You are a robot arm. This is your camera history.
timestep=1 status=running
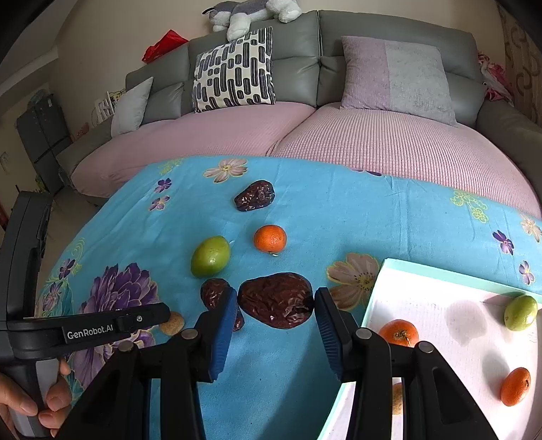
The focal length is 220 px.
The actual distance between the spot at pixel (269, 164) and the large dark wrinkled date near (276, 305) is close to thirty-one centimetres.
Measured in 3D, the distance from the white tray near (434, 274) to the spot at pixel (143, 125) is one hundred fifty-one centimetres.
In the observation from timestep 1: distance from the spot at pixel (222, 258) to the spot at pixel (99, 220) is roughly thirty-four centimetres
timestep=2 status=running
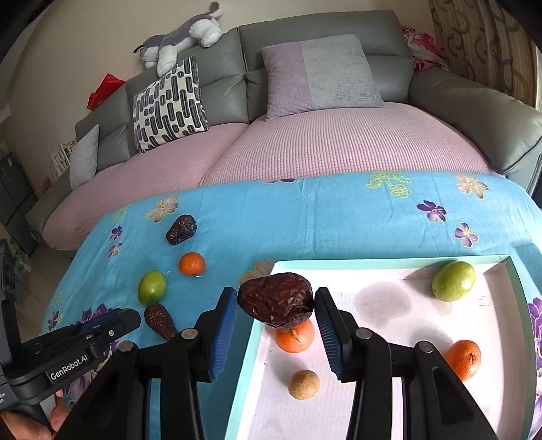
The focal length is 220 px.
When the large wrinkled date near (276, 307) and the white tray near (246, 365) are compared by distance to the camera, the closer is the large wrinkled date.
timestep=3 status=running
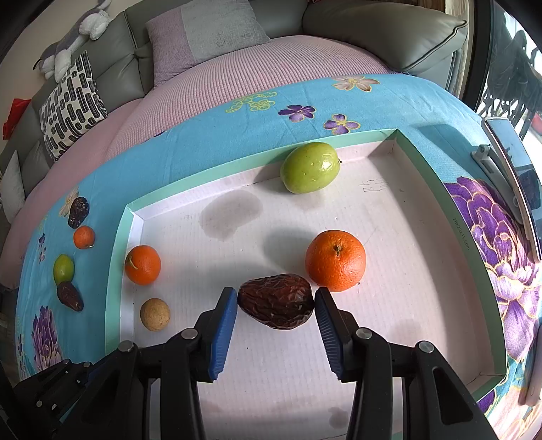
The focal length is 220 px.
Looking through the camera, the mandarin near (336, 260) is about twelve centimetres away.
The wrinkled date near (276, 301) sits eleven centimetres from the camera.
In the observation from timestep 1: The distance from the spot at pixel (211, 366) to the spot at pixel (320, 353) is twelve centimetres.
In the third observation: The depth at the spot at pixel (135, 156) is thirty-one centimetres.
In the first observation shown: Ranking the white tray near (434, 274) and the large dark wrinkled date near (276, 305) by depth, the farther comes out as the white tray.
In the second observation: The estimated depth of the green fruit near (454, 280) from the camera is fourteen centimetres.
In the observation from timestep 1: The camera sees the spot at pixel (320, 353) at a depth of fifteen centimetres.
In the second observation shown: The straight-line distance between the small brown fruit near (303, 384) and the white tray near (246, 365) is five centimetres.
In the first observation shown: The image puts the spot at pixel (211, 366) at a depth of six centimetres.
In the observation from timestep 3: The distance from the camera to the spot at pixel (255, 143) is twenty-four centimetres.
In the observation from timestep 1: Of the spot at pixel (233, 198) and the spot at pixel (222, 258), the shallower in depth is the spot at pixel (222, 258).
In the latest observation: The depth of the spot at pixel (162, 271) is eighteen centimetres.
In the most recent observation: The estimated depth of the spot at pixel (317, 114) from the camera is twenty-five centimetres.
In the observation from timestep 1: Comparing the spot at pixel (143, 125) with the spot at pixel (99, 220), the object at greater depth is the spot at pixel (143, 125).
